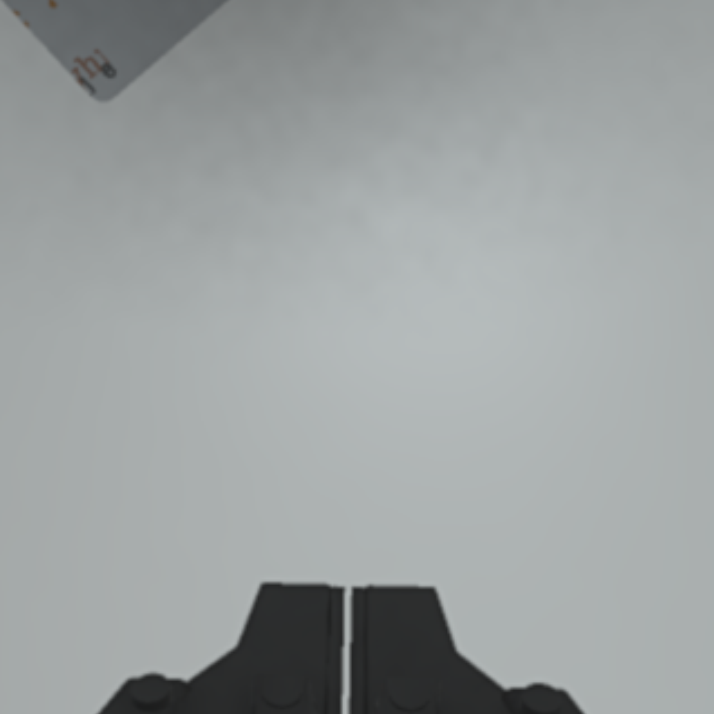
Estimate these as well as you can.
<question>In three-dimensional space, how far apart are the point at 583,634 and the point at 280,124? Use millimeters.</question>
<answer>160 mm</answer>
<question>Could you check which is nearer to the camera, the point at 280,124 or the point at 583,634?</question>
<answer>the point at 280,124</answer>
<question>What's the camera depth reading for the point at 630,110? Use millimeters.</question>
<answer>211 mm</answer>
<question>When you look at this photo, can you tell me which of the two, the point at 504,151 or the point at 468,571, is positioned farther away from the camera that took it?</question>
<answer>the point at 468,571</answer>
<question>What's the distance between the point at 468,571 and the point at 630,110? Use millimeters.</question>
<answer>124 mm</answer>
